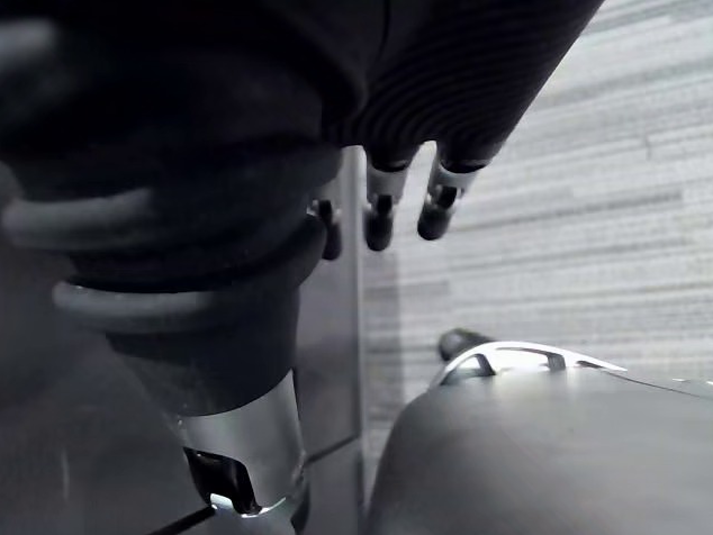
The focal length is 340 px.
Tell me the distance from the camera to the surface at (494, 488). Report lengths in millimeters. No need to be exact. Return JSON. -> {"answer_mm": 107}
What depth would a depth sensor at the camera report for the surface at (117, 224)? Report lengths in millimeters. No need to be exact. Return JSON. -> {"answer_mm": 50}
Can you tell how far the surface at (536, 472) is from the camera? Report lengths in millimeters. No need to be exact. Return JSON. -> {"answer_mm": 113}
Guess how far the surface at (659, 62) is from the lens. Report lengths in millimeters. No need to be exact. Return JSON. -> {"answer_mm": 561}
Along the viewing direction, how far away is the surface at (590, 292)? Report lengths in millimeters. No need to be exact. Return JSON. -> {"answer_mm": 523}
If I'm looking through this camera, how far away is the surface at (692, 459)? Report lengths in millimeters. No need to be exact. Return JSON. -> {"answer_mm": 113}
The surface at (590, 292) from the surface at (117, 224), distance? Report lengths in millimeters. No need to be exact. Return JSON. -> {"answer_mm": 616}
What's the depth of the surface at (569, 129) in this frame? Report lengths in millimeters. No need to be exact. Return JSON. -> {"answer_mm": 586}
